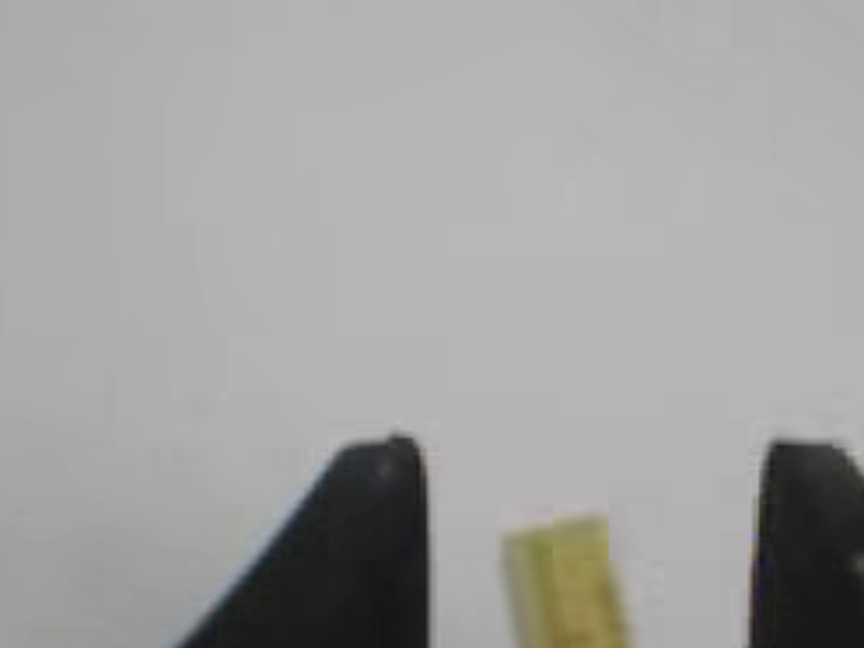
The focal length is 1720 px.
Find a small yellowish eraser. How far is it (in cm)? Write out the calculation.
Location: (571, 621)
Edges: (514, 615), (617, 594)
Apparent size = sqrt((617 - 514)^2 + (615 - 594)^2) = 105 px
Real size ≈ 2.3 cm
Depth = focal length * real size / apparent size = 1720 * 2.3 / 105 = 37.7 cm
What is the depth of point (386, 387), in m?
0.400
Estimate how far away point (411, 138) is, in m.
0.438
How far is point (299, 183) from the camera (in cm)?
42.8
